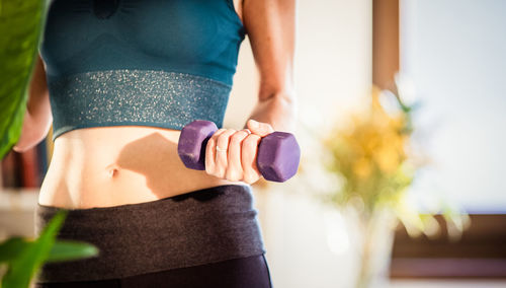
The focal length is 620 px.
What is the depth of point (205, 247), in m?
1.023
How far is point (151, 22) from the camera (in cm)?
106.3
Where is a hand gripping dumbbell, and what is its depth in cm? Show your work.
Location: (267, 155)
Edge pixels: (179, 141), (299, 159)
Apparent span = √((299 − 179)² + (159 − 141)²) = 121 px
Real span ≈ 17.0 cm
Distance from the camera = focal length × real span / apparent span = 620 × 17.0 / 121 = 87.1 cm
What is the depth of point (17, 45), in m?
0.548
